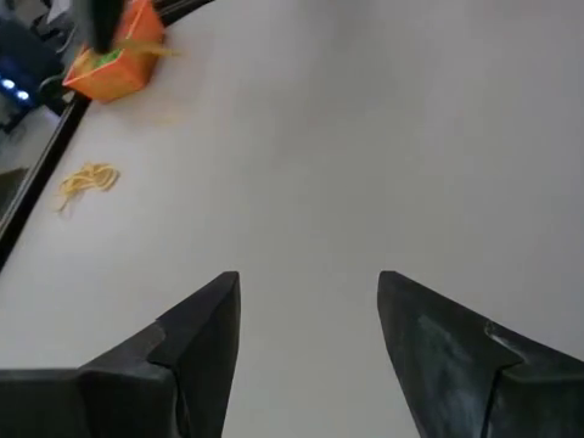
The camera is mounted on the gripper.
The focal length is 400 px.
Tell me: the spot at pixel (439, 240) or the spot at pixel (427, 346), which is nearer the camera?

spot at pixel (427, 346)

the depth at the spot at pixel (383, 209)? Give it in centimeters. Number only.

28.5

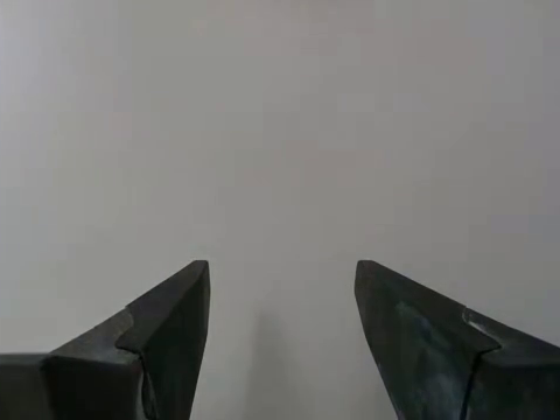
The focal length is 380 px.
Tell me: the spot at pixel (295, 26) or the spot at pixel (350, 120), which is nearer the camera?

spot at pixel (350, 120)

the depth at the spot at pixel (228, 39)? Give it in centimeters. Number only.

22.9

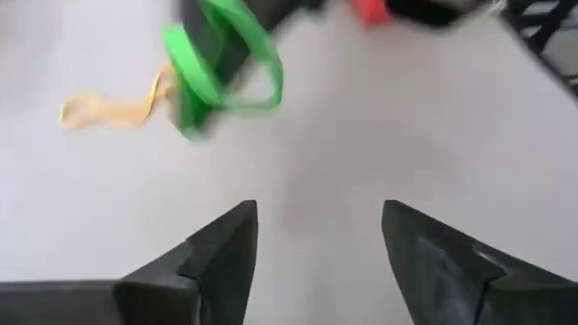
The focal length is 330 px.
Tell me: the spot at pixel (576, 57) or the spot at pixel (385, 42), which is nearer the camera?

spot at pixel (385, 42)

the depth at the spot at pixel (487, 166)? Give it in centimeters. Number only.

24.9

